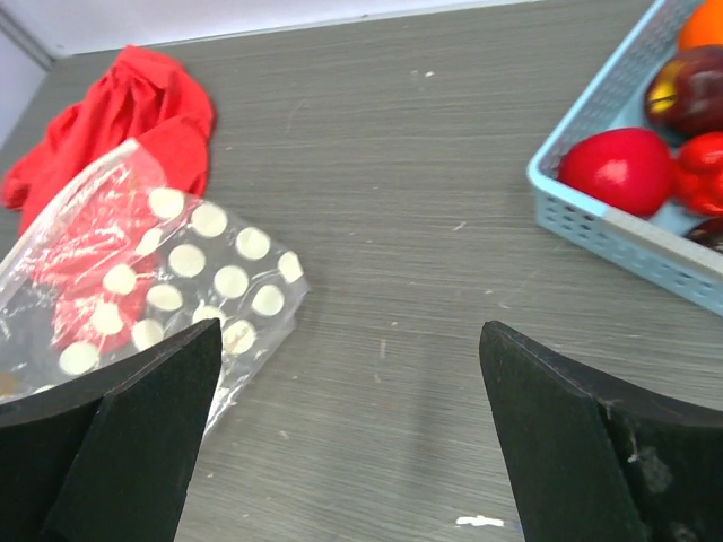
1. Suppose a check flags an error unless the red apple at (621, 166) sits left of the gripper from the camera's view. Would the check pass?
no
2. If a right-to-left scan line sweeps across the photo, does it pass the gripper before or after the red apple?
after
